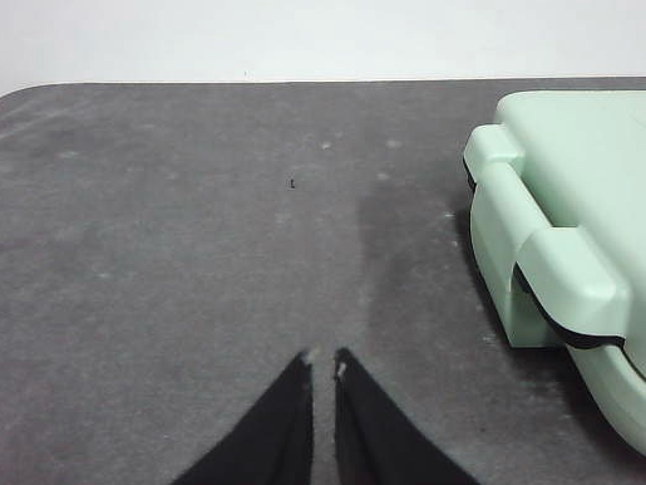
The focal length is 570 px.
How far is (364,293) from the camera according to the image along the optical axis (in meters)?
0.341

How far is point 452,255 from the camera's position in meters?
0.373

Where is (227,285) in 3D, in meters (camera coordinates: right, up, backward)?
(-0.058, -0.026, -0.348)

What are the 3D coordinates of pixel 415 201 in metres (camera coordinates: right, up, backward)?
(0.071, 0.031, -0.436)

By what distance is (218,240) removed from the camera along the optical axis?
15.40 inches

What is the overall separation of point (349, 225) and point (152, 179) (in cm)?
17.9

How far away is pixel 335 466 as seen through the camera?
0.243 m

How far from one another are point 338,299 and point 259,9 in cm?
44.5

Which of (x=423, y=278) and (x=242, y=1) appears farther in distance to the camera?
(x=242, y=1)

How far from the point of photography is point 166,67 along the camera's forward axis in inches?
26.95

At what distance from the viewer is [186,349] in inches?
11.90

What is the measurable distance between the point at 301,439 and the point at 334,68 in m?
0.642

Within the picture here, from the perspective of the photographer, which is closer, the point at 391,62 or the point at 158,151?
the point at 158,151

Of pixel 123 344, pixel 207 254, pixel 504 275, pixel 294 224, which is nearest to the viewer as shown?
pixel 504 275

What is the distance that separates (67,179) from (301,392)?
0.435m

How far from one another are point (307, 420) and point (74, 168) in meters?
0.449

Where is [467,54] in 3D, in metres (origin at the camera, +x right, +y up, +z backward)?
(0.175, 0.228, -0.688)

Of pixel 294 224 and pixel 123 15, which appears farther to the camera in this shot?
pixel 123 15

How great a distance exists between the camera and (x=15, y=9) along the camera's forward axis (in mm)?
646

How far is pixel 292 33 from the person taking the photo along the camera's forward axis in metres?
0.668

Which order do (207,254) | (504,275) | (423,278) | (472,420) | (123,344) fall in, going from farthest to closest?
(207,254) → (423,278) → (123,344) → (504,275) → (472,420)

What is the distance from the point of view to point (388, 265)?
0.365 metres

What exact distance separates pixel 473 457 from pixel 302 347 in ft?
0.331
